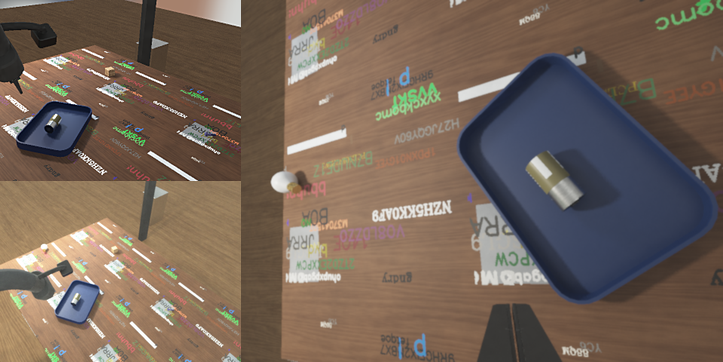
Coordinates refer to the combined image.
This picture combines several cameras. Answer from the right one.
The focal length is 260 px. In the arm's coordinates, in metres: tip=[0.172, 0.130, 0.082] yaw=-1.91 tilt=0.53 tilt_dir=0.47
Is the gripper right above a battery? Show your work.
Battery: pixel (555, 181)
Spot straight below the gripper: (553, 258)
Gap right in the image ≈ 0.009 m
Gap up in the image ≈ 0.068 m
Image right, in the arm's axes = (cos(yaw), sin(yaw)) = (cos(-1.91), sin(-1.91)) = (-0.333, -0.943)
Image up, in the arm's axes = (-sin(yaw), cos(yaw)) = (0.943, -0.333)
Move = gap right × image right + gap up × image up = 0.009 × (-0.333, -0.943) + 0.068 × (0.943, -0.333) = (0.061, -0.031) m
New position = tip + move = (0.172, 0.130) + (0.061, -0.031) = (0.233, 0.099) m
Distance to move = √(0.061² + (-0.031)²) = 0.068 m
Lined up (within 0.02 m)? 0.068 ≥ 0.02, so no
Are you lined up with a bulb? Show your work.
Bulb: pixel (285, 182)
Spot straight below the gripper: (553, 258)
Gap right in the image ≈ -0.375 m
Gap up in the image ≈ 0.090 m
Image right, in the arm's axes = (cos(yaw), sin(yaw)) = (cos(-1.91), sin(-1.91)) = (-0.333, -0.943)
Image up, in the arm's axes = (-sin(yaw), cos(yaw)) = (0.943, -0.333)
Move = gap right × image right + gap up × image up = -0.375 × (-0.333, -0.943) + 0.090 × (0.943, -0.333) = (0.210, 0.324) m
New position = tip + move = (0.172, 0.130) + (0.210, 0.324) = (0.382, 0.454) m
Distance to move = √(0.210² + 0.324²) = 0.386 m
Lined up (within 0.02 m)? 0.386 ≥ 0.02, so no
